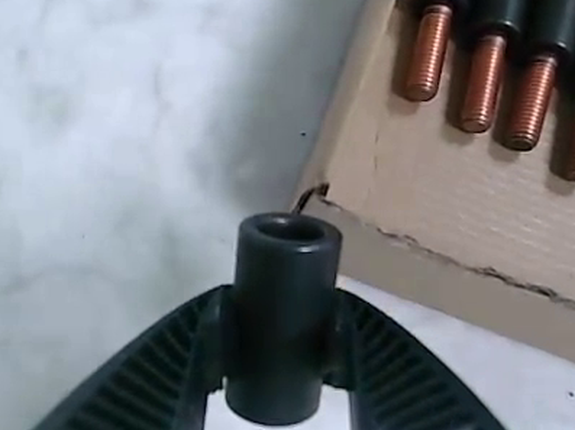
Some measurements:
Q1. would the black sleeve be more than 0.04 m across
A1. no

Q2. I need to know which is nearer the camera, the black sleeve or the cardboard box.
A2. The black sleeve is closer.

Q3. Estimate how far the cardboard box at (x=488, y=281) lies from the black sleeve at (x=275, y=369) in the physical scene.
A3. Looks like 0.054 m.

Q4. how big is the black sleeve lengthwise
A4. 0.042 m end to end.

